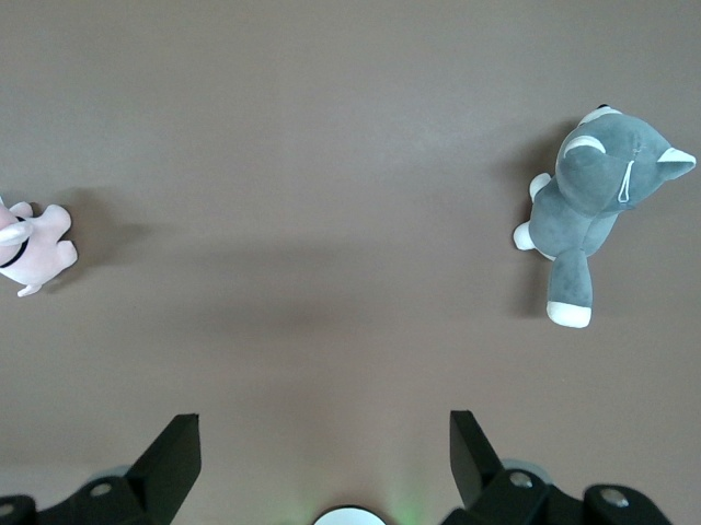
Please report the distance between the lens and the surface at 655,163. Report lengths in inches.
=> The distance from the camera to the surface at 655,163 is 17.9 in.
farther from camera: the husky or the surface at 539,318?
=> As for the husky and the surface at 539,318, the farther away is the surface at 539,318.
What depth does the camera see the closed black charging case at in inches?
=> I can't see the closed black charging case here.
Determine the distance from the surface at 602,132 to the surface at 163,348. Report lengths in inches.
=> A straight line from the surface at 602,132 to the surface at 163,348 would be 26.7 in long.
